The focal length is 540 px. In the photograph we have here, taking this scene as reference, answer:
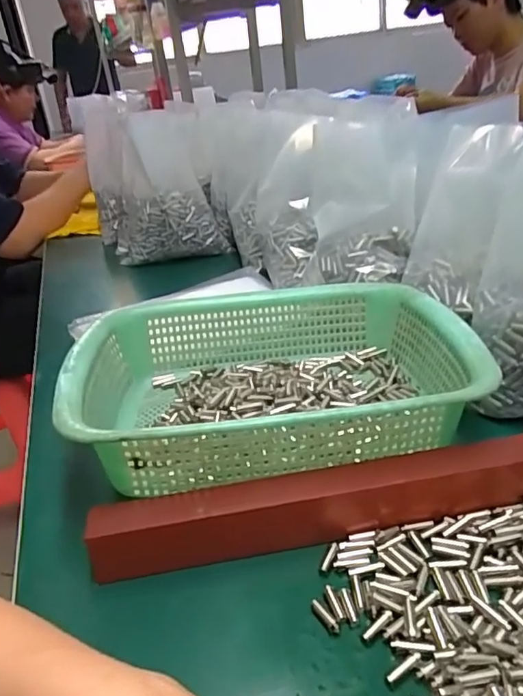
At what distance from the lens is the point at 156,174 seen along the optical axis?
0.96 m

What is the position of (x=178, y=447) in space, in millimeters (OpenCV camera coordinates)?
(-52, 63, 342)

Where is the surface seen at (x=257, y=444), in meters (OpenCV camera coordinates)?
(-0.003, 0.062, 0.346)

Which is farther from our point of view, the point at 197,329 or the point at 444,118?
the point at 444,118

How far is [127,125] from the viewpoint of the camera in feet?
2.89

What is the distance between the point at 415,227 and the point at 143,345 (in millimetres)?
294

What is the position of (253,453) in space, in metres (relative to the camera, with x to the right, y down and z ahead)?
(-0.005, 0.068, 0.349)

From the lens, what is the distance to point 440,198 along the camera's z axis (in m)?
0.51

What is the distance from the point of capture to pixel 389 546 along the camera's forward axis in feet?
1.06

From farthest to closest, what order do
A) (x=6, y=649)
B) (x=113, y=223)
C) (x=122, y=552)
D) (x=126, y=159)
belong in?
(x=113, y=223), (x=126, y=159), (x=122, y=552), (x=6, y=649)

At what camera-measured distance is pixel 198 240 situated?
874mm

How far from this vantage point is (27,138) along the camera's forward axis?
2038mm

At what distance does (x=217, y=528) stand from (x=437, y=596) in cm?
12.7

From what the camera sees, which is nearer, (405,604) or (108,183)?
(405,604)

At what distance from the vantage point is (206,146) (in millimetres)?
872

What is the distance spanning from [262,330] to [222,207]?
1.379 feet

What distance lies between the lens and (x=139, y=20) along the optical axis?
5.489 ft

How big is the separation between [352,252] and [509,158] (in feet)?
0.61

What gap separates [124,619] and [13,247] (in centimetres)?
95.3

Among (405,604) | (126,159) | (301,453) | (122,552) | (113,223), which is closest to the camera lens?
(405,604)

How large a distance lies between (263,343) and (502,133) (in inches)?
10.57

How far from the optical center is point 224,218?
0.90 meters

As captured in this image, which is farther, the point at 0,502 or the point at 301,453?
the point at 0,502
